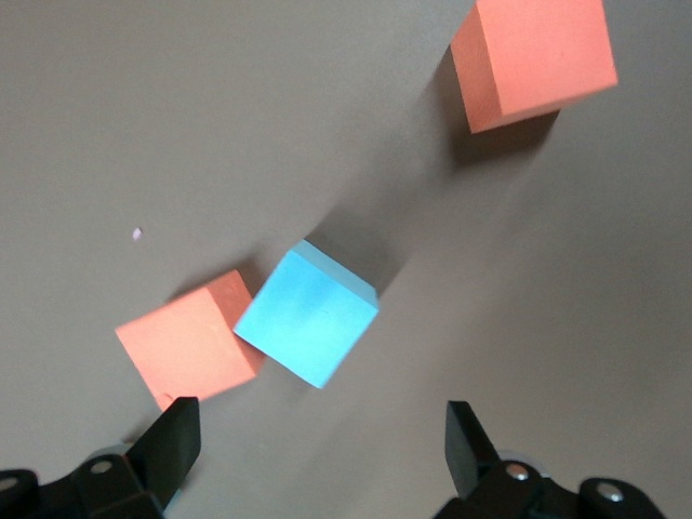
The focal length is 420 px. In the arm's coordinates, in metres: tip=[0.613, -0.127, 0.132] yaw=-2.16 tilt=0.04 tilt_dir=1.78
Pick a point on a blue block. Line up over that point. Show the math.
Blue block: pixel (306, 315)
Going straight down, the gripper lands at: (335, 355)
Gap right in the image ≈ -0.016 m
Gap up in the image ≈ 0.024 m
Image right, in the arm's axes = (cos(yaw), sin(yaw)) = (cos(-2.16), sin(-2.16)) = (-0.556, -0.831)
Image up, in the arm's axes = (-sin(yaw), cos(yaw)) = (0.831, -0.556)
Move = gap right × image right + gap up × image up = -0.016 × (-0.556, -0.831) + 0.024 × (0.831, -0.556) = (0.029, 0.000) m
Target = tip + move = (0.613, -0.127) + (0.029, 0.000) = (0.642, -0.127) m
Length of the move = √(0.029² + 0.000²) = 0.029 m
Lined up already (within 0.02 m)? 0.029 ≥ 0.02, so no
